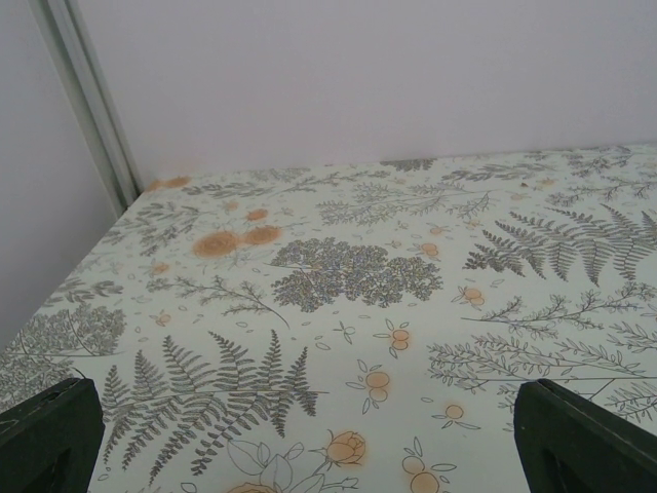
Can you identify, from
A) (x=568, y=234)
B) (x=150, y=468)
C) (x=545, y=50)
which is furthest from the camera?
(x=545, y=50)

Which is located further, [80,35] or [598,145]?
[598,145]

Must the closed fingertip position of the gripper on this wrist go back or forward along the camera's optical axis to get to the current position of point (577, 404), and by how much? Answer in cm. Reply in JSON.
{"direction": "back", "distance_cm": 1.8}

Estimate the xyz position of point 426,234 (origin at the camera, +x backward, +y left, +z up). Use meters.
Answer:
(-0.362, -0.078, 0.009)

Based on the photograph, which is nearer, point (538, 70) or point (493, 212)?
point (493, 212)

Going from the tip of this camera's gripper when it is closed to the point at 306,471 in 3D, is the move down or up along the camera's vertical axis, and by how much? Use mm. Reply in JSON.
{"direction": "down", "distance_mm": 71}

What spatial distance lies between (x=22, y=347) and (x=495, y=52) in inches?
18.29

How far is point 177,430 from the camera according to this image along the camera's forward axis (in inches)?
9.07

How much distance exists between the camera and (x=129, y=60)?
0.439 m

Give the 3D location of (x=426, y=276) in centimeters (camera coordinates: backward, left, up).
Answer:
(-31.8, -6.8, -2.1)

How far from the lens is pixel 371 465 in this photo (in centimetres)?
20.7

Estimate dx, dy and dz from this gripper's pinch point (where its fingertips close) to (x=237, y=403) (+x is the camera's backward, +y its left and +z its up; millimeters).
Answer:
(-147, 46, -52)

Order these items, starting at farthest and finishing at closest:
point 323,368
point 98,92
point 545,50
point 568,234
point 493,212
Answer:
point 98,92
point 545,50
point 493,212
point 568,234
point 323,368

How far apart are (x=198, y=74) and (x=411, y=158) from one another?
0.787 feet

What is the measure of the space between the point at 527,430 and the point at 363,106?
0.408m

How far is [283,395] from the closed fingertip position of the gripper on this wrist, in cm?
15.8

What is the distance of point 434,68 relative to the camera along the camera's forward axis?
43.4cm

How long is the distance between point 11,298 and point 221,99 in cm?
27.2

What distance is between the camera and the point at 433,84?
0.442 m

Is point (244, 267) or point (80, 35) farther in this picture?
point (80, 35)

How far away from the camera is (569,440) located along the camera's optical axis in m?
0.077

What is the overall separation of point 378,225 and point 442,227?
5.3 cm

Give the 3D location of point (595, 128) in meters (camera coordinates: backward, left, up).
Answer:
(-0.459, -0.266, 0.117)

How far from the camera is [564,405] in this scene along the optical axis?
7.9 cm

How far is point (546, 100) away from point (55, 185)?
48.1cm

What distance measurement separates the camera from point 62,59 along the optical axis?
0.415 metres

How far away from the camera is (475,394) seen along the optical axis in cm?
23.5
